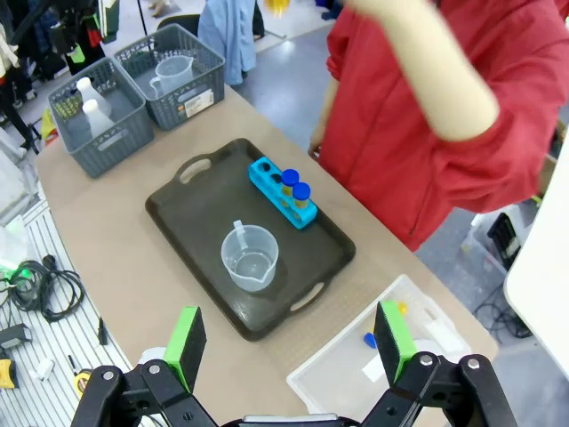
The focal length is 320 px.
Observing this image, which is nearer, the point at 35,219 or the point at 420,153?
the point at 420,153

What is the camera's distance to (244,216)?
2.249 ft

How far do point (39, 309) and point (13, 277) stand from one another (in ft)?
0.40

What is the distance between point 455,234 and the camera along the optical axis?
169.2cm

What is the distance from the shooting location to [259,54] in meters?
2.31

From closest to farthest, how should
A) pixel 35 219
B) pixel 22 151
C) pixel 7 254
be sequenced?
pixel 7 254
pixel 35 219
pixel 22 151

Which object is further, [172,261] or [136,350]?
[172,261]

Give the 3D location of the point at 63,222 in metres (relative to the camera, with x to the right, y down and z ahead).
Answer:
(-0.543, 0.008, 0.663)

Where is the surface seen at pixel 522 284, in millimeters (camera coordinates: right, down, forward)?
(591, 161, 639)

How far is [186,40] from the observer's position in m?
0.83

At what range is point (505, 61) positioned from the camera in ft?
1.18

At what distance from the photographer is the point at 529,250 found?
681 millimetres

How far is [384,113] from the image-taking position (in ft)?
1.79

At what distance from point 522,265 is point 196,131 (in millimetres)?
911

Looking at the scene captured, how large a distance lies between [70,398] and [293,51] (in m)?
2.59

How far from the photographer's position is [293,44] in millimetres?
2398

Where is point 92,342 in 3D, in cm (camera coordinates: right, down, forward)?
(-48.5, 31.0, 67.0)

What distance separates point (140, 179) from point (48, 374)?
1.889 feet

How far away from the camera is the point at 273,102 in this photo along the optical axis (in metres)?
2.08

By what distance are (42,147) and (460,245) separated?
2.76 m

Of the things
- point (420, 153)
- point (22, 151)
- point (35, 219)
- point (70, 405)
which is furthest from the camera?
point (22, 151)

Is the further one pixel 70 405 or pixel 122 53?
pixel 122 53

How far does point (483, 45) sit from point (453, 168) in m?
0.22
